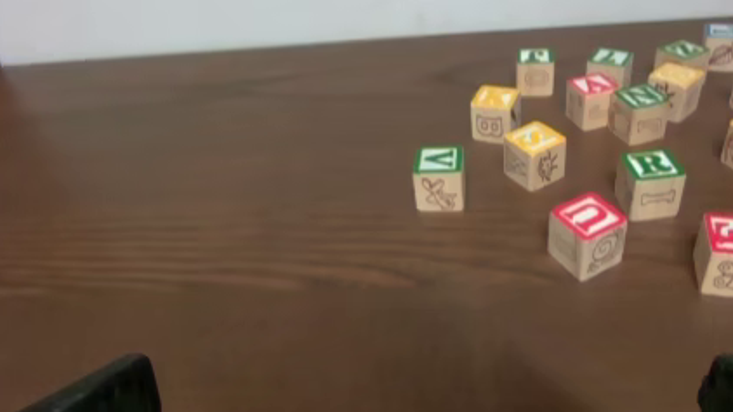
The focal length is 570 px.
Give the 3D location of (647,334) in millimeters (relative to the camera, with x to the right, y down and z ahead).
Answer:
(136, 63, 263)

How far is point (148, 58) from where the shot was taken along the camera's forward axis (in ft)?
2.108

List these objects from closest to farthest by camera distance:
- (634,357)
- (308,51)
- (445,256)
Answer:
1. (634,357)
2. (445,256)
3. (308,51)

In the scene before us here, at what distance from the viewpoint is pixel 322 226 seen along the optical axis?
1.203ft

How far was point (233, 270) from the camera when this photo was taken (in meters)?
0.349

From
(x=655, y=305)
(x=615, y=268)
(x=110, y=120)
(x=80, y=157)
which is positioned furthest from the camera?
(x=110, y=120)

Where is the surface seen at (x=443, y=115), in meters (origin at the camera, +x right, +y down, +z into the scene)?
(0.063, -0.073, 0.452)

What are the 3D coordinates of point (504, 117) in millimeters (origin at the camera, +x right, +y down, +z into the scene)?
(99, -63, 394)

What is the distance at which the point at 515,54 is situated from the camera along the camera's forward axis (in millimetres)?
524

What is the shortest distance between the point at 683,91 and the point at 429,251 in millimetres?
223

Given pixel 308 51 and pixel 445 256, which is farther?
pixel 308 51

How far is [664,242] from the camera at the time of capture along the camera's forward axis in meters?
0.307

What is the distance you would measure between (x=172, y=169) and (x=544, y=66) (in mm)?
302

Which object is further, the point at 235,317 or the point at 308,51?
the point at 308,51

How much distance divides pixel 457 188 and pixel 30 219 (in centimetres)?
30.6

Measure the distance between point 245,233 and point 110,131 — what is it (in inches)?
8.72

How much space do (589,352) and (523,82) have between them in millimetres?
254

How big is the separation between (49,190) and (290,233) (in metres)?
0.214

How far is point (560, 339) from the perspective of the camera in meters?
0.270

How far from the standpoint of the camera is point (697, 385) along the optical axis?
0.782 feet

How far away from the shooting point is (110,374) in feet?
0.300

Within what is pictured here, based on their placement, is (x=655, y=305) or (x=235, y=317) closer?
(x=655, y=305)

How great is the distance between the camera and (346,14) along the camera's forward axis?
0.590 m
